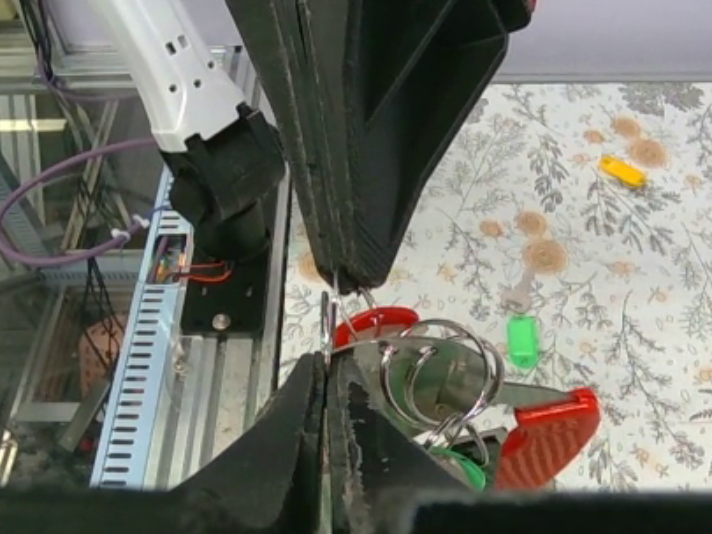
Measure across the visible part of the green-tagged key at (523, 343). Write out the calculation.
Actual span ≈ 4.7 cm
Opposite edges: (521, 316), (525, 370)
Span in the image = √((525 - 521)² + (370 - 316)²) = 54 px
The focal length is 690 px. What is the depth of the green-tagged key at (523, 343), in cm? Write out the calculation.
Distance from the camera = focal length × actual span / span in the image = 690 × 4.7 / 54 = 60.1 cm
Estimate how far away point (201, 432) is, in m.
0.531
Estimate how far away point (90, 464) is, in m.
0.518
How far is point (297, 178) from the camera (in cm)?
15.8
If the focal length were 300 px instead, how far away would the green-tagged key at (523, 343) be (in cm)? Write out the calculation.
Distance from the camera = focal length × actual span / span in the image = 300 × 4.7 / 54 = 26.1 cm
